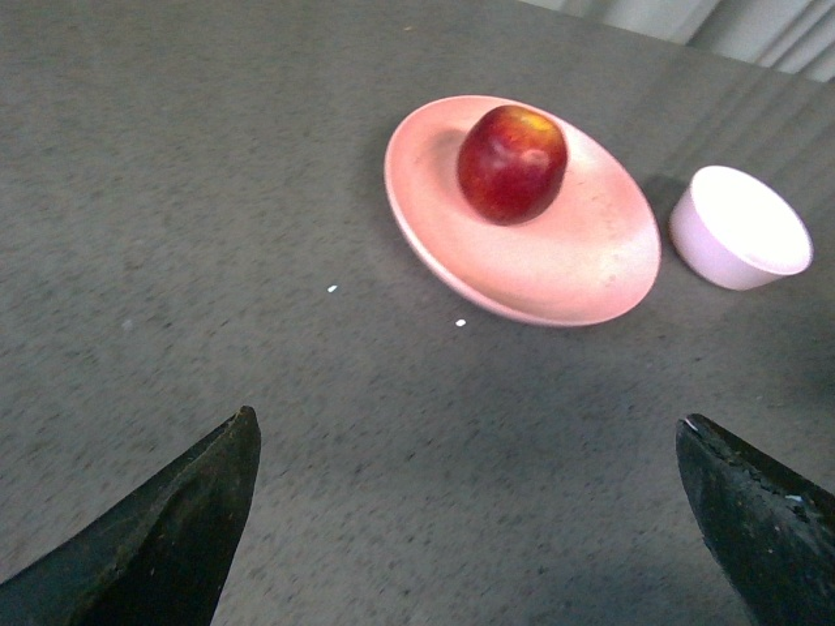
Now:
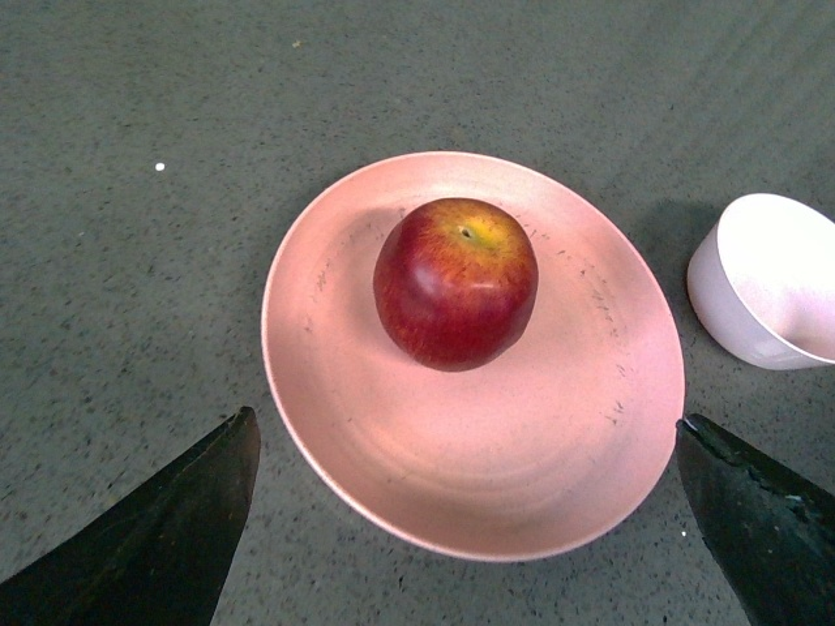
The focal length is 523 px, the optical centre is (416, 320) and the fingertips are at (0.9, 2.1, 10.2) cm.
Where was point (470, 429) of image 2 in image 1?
[509, 264]
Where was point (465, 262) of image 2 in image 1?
[524, 133]
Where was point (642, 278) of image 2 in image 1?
[635, 202]
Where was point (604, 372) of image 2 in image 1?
[604, 256]
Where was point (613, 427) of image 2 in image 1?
[606, 288]
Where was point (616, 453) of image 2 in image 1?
[607, 299]
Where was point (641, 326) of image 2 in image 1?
[632, 233]
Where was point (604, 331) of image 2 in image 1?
[606, 235]
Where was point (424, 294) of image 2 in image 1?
[496, 151]
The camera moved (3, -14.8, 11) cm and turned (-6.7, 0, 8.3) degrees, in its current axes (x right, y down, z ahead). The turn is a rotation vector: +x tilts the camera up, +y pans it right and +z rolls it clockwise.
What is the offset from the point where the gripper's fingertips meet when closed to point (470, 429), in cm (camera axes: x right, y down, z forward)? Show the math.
Match in image 1: (509, 264)
Lens distortion: small
Without the rotation = (509, 264) rotated by (6.7, 0, -8.3) degrees = (497, 188)
Shift in y = 188 − 429 = -241 px
Pixels from centre = 188 − 320 = -132 px
Depth = (focal length × move down − pixels from centre × move ahead) ÷ shift = (523 × (-14.8) − (-132) × 11) ÷ (-241) = (-7740.4 − (-1452)) ÷ (-241) = -6288.4 ÷ (-241) = 26.1 cm
Right of the camera = (x − centre x) × depth ÷ focal length = (470 − 416) × 26.1 ÷ 523 = 2.7 cm
Down from the camera = (y − centre y) × depth ÷ focal length = (429 − 320) × 26.1 ÷ 523 = 5.4 cm
Offset = (right, down, depth) − fingertips = (2.7, 5.4, 26.1) − (0.9, 2.1, 10.2) = (1.8, 3.3, 15.9) cm
Would closing now pinch that exact spot? no
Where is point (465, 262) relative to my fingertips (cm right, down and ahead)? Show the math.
Match in image 1: (524, 133)
Lens distortion: small
Without the rotation = (524, 133) rotated by (6.7, 0, -8.3) degrees = (496, 46)
Shift in y = 46 − 262 = -216 px
Pixels from centre = 46 − 320 = -274 px
Depth = (focal length × move down − pixels from centre × move ahead) ÷ shift = (523 × (-14.8) − (-274) × 11) ÷ (-216) = (-7740.4 − (-3014)) ÷ (-216) = -4726.4 ÷ (-216) = 21.9 cm
Right of the camera = (x − centre x) × depth ÷ focal length = (465 − 416) × 21.9 ÷ 523 = 2.1 cm
Down from the camera = (y − centre y) × depth ÷ focal length = (262 − 320) × 21.9 ÷ 523 = -2.4 cm
Offset = (right, down, depth) − fingertips = (2.1, -2.4, 21.9) − (0.9, 2.1, 10.2) = (1.2, -4.5, 11.7) cm
Would closing now pinch that exact spot? no
